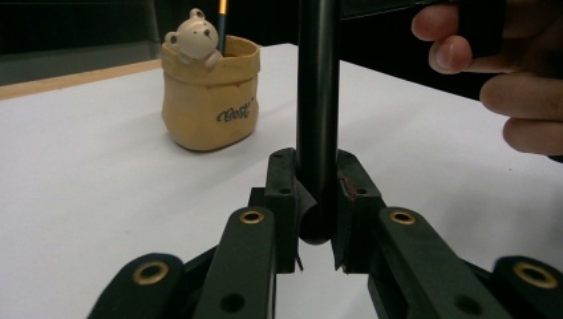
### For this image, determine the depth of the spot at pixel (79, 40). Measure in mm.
1397

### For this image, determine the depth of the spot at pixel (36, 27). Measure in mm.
1265

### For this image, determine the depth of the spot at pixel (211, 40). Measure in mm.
191

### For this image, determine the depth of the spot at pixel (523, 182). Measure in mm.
249

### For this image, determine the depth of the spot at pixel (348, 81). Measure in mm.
419

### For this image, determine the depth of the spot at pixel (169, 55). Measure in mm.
208

